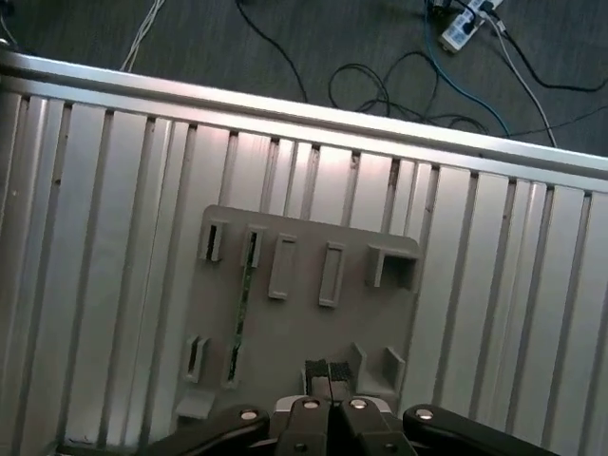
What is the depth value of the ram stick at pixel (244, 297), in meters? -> Roughly 0.35m.
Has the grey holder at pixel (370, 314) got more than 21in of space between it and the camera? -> Nope.
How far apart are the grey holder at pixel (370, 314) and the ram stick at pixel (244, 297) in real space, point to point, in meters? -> Roughly 0.12m.
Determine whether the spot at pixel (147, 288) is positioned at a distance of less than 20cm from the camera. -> Nope.
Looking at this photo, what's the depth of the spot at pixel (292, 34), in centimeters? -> Roughly 118cm.
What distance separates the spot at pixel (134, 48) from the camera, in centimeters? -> Roughly 117cm.
